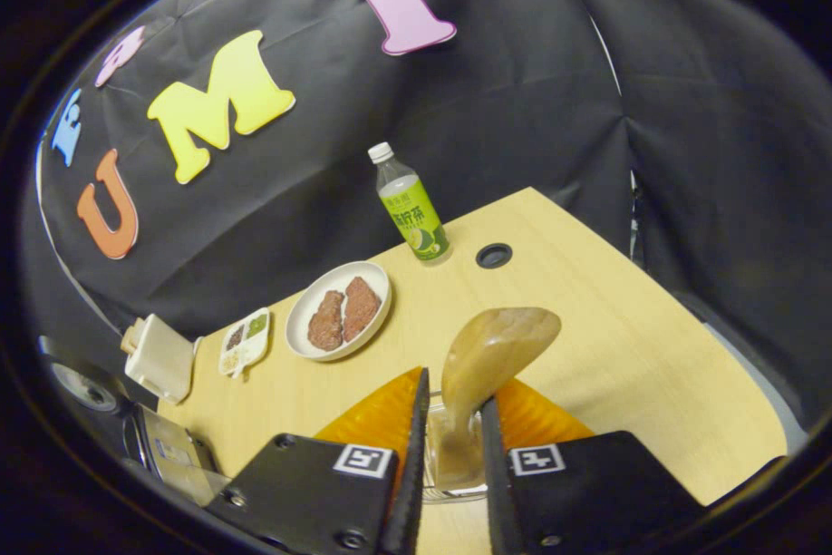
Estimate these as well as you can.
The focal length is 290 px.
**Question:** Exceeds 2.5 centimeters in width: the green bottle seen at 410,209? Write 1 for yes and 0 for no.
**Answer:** 1

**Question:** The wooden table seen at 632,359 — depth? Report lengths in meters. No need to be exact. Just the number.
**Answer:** 0.21

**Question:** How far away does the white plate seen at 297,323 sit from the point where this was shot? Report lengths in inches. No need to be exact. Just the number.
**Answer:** 17

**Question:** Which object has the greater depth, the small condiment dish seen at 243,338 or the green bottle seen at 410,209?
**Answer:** small condiment dish

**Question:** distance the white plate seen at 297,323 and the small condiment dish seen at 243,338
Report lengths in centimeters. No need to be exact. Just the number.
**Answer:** 17

